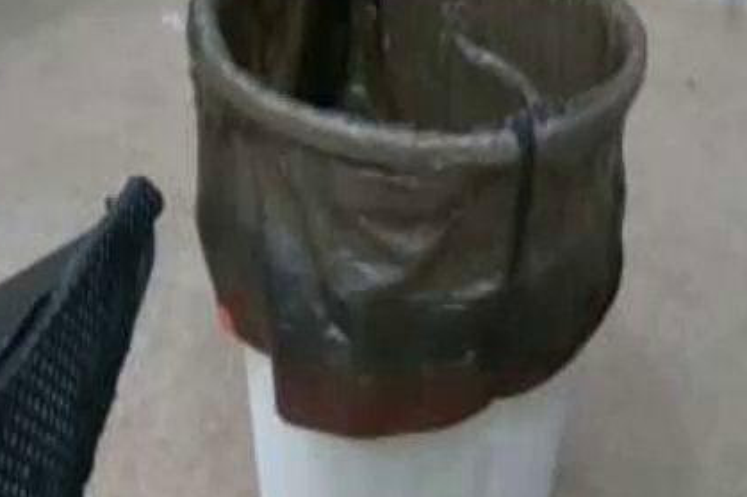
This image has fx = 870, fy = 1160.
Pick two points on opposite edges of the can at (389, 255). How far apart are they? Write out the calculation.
Real span ≈ 23.7 cm
Opposite edges: (198, 235), (622, 281)
Apparent span = √((622 - 198)² + (281 - 235)²) = 426 px
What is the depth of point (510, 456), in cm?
47.8
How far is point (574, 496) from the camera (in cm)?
58.7
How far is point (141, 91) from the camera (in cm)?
97.3
